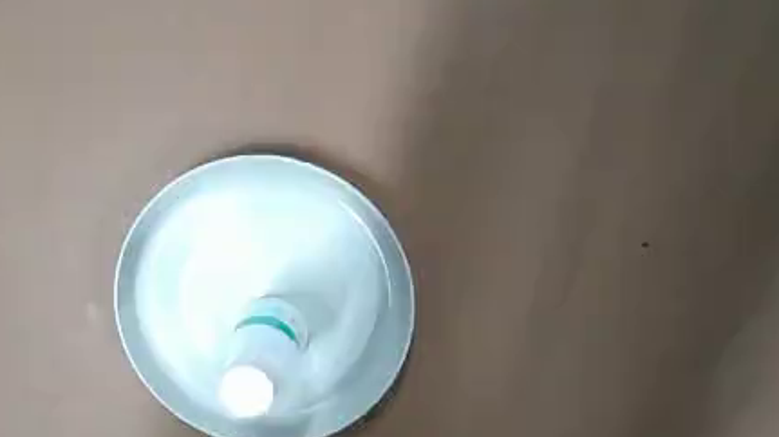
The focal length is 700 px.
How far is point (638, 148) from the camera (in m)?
0.407
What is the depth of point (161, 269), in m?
0.437
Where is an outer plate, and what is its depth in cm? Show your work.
Location: (244, 228)
Edge pixels: (114, 301), (412, 301)
Apparent size = 412 − 114 = 298 px
Actual size ≈ 18.4 cm
Distance = focal length × actual size / apparent size = 700 × 18.4 / 298 = 43.2 cm
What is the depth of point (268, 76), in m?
0.408
